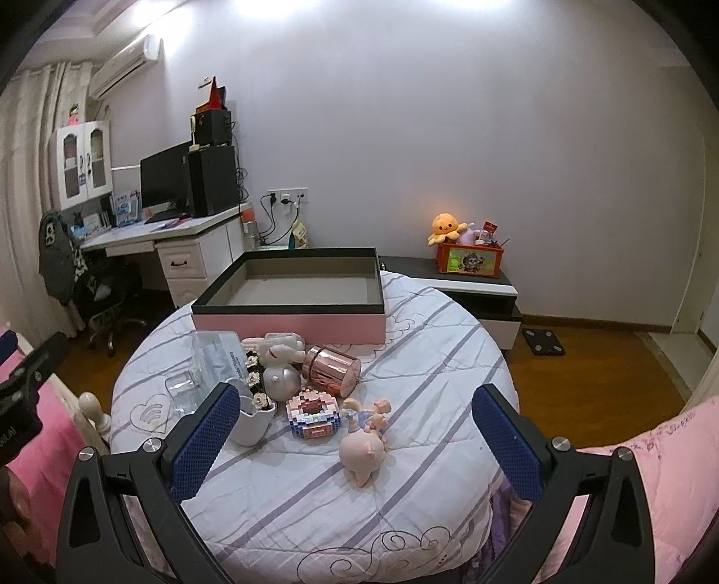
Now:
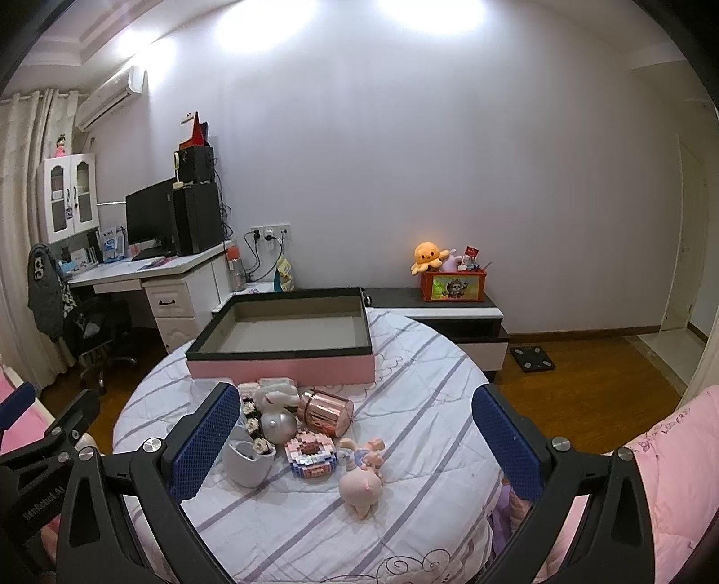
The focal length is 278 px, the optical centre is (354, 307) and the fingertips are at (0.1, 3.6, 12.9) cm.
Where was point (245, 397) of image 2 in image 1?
[248, 351]
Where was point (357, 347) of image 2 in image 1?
[369, 305]
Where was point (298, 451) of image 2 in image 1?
[299, 409]
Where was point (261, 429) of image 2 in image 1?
[262, 384]
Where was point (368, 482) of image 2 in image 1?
[371, 445]
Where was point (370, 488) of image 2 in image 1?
[372, 453]
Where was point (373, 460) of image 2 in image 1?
[377, 423]
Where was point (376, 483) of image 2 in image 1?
[379, 448]
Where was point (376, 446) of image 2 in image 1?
[382, 408]
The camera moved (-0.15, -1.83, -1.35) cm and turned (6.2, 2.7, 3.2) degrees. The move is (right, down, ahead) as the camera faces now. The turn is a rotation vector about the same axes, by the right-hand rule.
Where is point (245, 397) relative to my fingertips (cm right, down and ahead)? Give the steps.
Same point in image 1: (248, 351)
Lens distortion: too large to triangulate
Depth by eye ≈ 32.3 cm
Right of the camera ≈ -14.0 cm
Down from the camera ≈ 11.5 cm
Offset = (right, down, depth) − fingertips = (-14.0, 11.5, 32.3) − (0.1, 3.6, 12.9) = (-14.1, 7.9, 19.4) cm
Between the fingers? no
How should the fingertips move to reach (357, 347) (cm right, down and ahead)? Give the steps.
Same point in image 1: (369, 305)
Lens distortion: too large to triangulate
Depth by eye ≈ 36.2 cm
Right of the camera = (x − centre x) × depth / focal length = (357 − 354) × 36.2 / 278 = 0.4 cm
Down from the camera = (y − centre y) × depth / focal length = (347 − 307) × 36.2 / 278 = 5.2 cm
Offset = (right, down, depth) − fingertips = (0.4, 5.2, 36.2) − (0.1, 3.6, 12.9) = (0.3, 1.6, 23.3) cm
Between the fingers? no
